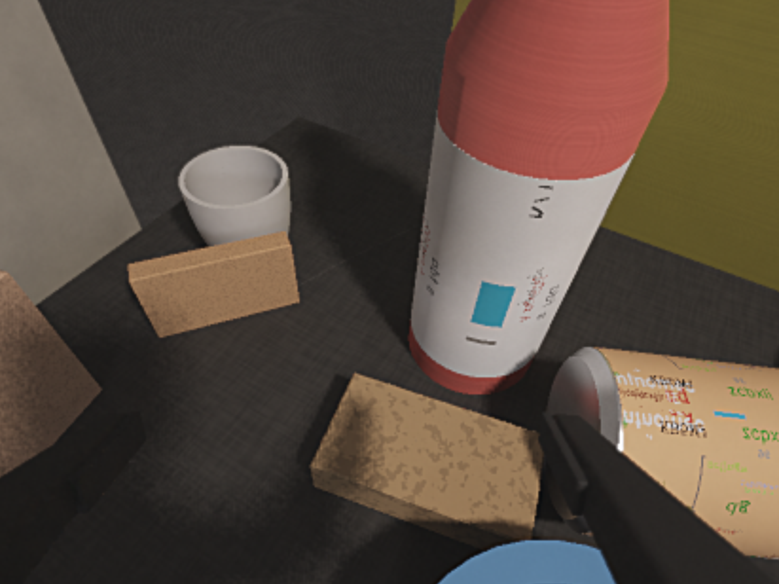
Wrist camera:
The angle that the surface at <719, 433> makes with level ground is 17°.
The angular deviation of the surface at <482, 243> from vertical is 0°.
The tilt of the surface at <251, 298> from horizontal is 90°.
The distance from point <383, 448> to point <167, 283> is 11.9 cm.
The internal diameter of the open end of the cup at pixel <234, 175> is 4.6 cm.
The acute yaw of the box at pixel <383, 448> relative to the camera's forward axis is 74°.
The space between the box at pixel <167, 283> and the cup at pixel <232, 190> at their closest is 0.9 cm.
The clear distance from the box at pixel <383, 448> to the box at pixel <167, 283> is 6.4 cm.
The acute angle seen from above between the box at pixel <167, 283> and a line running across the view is 22°.
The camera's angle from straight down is 42°.
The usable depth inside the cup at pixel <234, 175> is 4.6 cm.
